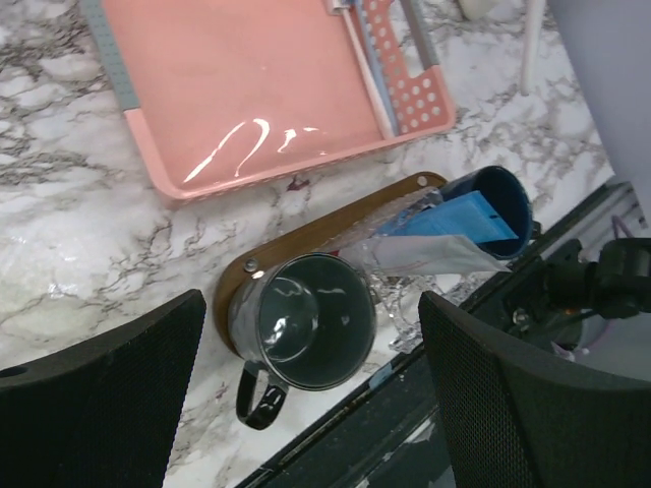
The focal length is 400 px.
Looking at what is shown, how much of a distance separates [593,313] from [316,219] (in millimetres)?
435

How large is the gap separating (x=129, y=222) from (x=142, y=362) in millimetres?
252

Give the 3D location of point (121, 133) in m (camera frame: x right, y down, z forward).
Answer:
(-0.170, -0.095, 0.325)

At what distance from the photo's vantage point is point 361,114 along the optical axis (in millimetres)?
442

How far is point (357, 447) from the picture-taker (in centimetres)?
39.4

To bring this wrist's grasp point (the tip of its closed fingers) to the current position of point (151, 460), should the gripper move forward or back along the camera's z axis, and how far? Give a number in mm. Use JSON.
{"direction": "back", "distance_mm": 44}

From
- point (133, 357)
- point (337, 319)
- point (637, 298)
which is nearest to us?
point (133, 357)

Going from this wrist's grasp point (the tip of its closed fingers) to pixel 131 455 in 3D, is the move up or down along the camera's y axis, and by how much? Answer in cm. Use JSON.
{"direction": "down", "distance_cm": 3.1}

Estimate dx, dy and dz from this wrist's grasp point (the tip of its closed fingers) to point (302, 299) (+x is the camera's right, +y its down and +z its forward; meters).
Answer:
(-0.016, 0.025, 0.196)

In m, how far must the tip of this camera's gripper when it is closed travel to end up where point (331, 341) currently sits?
0.178

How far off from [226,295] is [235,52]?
0.233m

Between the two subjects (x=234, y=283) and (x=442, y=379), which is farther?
(x=234, y=283)

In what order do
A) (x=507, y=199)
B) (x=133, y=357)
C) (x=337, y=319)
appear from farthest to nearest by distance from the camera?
1. (x=507, y=199)
2. (x=337, y=319)
3. (x=133, y=357)

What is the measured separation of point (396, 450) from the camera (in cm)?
41.3

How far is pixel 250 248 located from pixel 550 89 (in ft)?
1.863

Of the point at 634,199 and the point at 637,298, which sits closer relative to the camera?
the point at 637,298

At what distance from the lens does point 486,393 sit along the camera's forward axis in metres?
0.089

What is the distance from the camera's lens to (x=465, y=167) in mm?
518

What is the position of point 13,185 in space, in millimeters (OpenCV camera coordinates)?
(-229, -46, 287)

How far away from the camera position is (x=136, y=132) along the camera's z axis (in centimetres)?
25.3

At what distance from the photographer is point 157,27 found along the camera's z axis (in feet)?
1.139

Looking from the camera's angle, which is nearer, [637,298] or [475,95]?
[637,298]

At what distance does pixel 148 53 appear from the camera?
1.120 feet

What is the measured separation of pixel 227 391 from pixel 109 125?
0.242 meters

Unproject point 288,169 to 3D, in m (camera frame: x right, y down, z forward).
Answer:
(-0.031, -0.060, 0.302)

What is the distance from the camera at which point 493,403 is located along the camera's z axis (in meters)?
0.085

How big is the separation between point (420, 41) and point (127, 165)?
0.299 metres
